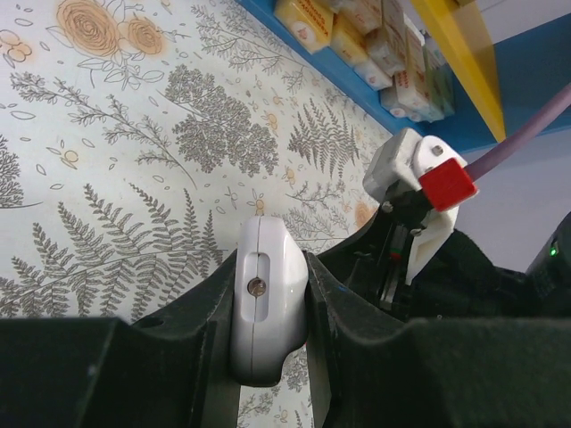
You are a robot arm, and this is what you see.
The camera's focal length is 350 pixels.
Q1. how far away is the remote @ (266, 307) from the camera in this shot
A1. about 0.093 m

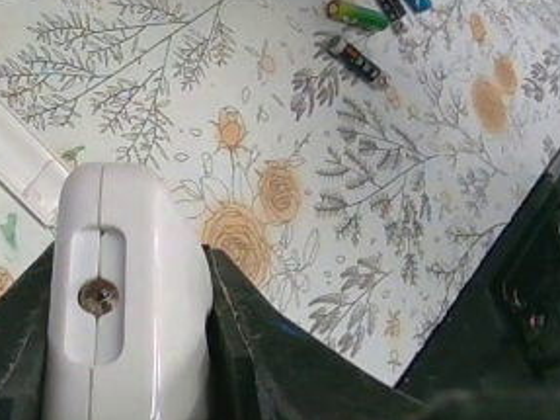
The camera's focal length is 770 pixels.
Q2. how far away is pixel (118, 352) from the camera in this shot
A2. about 0.091 m

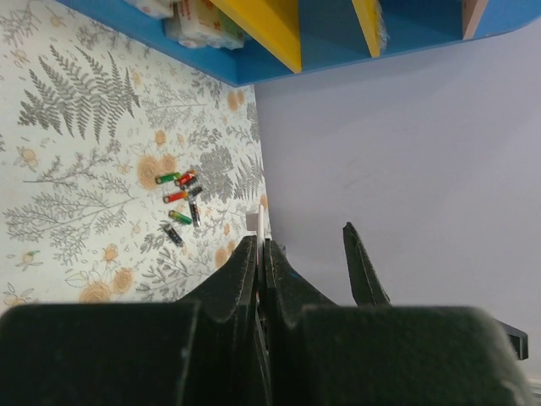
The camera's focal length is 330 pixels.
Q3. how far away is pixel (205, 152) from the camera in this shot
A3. about 0.563 m

